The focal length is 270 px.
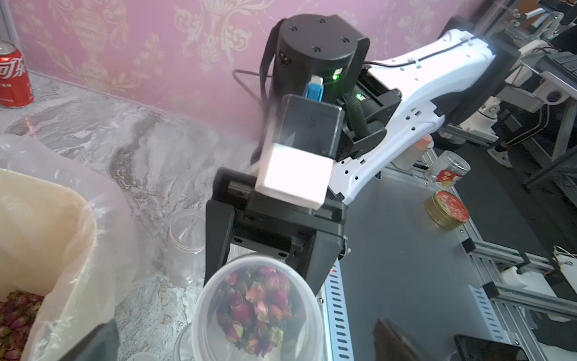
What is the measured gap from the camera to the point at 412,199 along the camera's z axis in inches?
33.32

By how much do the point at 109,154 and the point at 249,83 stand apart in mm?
373

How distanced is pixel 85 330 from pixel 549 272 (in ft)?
3.575

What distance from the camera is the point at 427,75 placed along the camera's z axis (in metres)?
0.346

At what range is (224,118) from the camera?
2.540 ft

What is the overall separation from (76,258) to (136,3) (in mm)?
597

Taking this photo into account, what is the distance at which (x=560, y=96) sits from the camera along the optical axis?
0.701 m

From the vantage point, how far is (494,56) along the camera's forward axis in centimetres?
39.3

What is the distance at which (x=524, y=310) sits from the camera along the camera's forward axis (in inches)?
29.20

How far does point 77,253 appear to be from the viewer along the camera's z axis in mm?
181

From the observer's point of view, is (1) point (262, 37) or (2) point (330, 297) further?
(1) point (262, 37)

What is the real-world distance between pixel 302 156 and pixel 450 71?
12.65 inches

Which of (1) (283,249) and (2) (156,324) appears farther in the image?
(2) (156,324)

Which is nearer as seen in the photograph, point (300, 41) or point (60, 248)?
point (300, 41)

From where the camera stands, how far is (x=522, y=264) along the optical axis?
819 mm

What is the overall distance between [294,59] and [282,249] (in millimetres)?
136

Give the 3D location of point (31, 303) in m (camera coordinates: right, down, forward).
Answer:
(-0.334, 0.150, 0.310)

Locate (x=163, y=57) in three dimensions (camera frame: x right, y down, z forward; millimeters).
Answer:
(-315, -288, 644)

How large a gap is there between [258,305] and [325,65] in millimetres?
151

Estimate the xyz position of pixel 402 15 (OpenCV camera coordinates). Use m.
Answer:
(0.234, -0.326, 0.624)

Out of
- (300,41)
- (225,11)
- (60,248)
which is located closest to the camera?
(300,41)

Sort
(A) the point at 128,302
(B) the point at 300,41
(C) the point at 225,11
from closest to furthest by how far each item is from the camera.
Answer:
(B) the point at 300,41 → (A) the point at 128,302 → (C) the point at 225,11

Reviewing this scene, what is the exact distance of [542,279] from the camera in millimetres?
839
